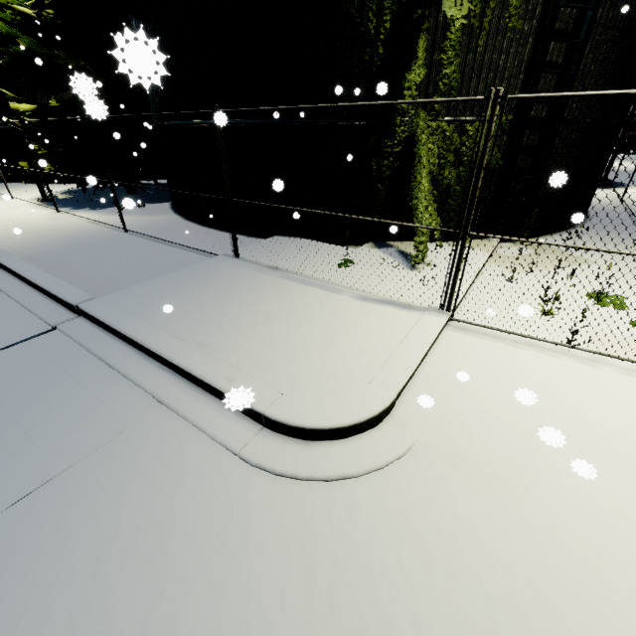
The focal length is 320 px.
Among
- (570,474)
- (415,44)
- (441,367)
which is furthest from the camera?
(415,44)

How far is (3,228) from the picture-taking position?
10.9 m

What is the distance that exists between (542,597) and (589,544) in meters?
0.68

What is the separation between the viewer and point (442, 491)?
2.89 metres

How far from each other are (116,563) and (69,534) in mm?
545

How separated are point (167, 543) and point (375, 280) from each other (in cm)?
512

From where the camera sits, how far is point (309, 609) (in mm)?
2178

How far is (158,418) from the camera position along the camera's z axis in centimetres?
364

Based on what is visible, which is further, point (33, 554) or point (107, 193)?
point (107, 193)

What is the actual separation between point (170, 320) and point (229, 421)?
2316mm

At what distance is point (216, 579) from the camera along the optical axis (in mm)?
2334

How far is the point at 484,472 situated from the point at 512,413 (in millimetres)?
929

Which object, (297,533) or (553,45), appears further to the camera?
(553,45)

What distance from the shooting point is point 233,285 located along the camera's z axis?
614 centimetres

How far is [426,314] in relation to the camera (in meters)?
5.07

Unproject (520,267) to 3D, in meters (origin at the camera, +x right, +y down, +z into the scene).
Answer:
(4.66, -1.16, 7.33)

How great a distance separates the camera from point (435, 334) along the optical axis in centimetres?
461

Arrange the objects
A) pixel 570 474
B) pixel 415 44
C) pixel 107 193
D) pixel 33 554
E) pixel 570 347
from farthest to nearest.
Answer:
pixel 107 193 > pixel 415 44 > pixel 570 347 > pixel 570 474 > pixel 33 554

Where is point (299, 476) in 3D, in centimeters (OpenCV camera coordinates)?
(-17, 149, 298)

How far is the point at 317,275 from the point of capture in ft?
21.5

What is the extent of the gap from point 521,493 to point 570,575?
615mm

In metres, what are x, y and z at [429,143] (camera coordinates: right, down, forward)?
(2.59, -4.04, 7.36)

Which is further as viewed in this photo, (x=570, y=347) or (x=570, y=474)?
(x=570, y=347)
